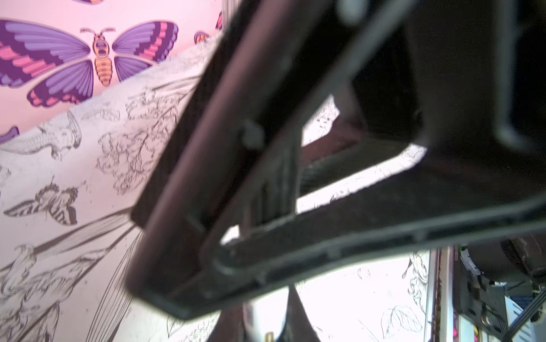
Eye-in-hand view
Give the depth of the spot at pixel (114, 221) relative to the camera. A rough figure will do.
0.29 meters.

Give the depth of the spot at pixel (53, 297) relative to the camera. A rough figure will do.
0.23 meters.

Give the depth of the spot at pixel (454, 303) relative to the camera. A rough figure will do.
0.30 meters.

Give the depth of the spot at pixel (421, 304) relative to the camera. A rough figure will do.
0.29 meters.

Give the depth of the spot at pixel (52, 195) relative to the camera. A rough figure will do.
0.29 meters.

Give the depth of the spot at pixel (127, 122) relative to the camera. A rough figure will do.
0.39 meters.

